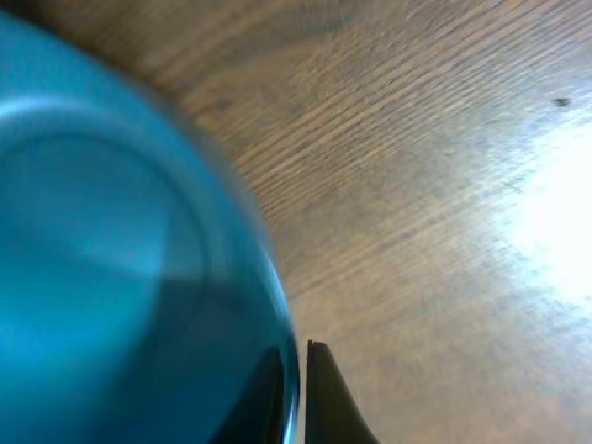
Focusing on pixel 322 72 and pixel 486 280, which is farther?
pixel 486 280

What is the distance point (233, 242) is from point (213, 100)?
0.163 feet

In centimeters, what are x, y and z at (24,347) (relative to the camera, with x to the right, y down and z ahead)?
(-11.2, 5.2, 16.0)

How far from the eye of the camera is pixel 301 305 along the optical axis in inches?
6.34

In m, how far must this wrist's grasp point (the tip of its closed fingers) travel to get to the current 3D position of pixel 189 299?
0.067

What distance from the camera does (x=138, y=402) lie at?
0.502 feet

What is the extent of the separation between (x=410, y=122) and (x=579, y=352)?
11.8cm

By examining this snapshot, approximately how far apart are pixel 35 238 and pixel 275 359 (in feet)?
0.384

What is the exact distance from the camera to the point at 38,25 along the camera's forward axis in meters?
0.126

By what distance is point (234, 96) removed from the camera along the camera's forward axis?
132mm

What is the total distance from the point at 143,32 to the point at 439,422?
196 millimetres

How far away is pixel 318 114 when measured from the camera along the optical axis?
0.438 ft

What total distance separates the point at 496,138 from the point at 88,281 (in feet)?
0.514

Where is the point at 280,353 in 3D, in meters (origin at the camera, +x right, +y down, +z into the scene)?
(-0.003, 0.028, 0.087)

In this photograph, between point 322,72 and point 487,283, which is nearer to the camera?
point 322,72

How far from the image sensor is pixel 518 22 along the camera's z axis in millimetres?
121

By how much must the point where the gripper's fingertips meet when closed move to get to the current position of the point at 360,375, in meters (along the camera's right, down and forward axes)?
(0.031, 0.031, 0.078)

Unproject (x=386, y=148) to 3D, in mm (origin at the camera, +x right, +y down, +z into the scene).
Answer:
(31, -25, 137)

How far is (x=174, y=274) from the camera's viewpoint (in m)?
0.149

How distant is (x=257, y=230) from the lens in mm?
147

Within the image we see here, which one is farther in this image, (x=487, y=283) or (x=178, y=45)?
(x=487, y=283)

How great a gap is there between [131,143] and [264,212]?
0.170 ft

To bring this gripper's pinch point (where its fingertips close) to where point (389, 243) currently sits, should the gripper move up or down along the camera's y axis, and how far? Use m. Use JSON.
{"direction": "up", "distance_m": 0.026}

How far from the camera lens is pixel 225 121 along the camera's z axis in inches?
5.33

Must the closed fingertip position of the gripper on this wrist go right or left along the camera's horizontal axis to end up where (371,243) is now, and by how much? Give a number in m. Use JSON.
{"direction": "right", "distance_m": 0.031}
